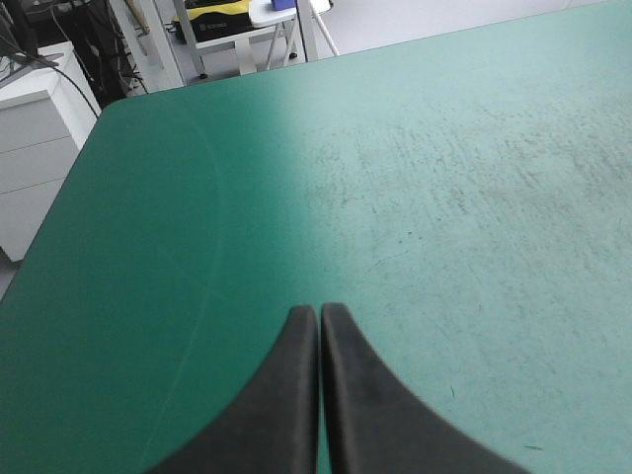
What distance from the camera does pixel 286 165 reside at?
54.2 cm

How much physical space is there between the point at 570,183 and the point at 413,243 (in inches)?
6.05

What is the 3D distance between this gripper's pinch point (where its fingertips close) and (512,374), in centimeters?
23.7

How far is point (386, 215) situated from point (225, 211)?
6.41 inches

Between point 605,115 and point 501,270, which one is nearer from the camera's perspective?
point 501,270

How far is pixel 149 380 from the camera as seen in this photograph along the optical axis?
355mm

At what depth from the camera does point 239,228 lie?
469mm

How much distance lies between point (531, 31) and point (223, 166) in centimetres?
47.6

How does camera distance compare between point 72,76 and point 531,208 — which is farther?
point 72,76

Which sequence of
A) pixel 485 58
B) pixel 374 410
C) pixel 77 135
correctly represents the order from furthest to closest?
pixel 77 135 → pixel 485 58 → pixel 374 410

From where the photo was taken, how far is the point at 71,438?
0.331 meters

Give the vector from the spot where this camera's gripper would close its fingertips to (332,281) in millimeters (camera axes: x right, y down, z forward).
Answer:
(15, 25, 276)

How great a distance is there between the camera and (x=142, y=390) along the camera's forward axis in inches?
13.77

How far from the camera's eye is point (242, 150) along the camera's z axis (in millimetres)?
583

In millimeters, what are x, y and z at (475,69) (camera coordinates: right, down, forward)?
(211, -186, 637)

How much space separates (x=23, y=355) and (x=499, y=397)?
358mm

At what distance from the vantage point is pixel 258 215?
48.0 centimetres

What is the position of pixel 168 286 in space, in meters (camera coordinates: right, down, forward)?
(-0.125, 0.065, 0.425)

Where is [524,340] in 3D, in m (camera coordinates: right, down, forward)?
(0.141, 0.085, 0.326)

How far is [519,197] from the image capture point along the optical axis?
1.420 feet

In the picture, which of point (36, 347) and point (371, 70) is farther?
point (371, 70)

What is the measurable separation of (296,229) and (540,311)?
212 mm

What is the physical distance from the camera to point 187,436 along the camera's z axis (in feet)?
1.040

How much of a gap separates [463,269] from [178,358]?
22.8cm

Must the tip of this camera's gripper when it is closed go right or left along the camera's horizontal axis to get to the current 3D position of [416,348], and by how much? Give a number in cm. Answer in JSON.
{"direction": "right", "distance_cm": 7.0}

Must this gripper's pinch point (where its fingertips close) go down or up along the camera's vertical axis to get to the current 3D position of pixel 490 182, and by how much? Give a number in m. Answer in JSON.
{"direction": "up", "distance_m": 0.060}

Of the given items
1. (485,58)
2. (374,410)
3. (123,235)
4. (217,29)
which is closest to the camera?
(374,410)
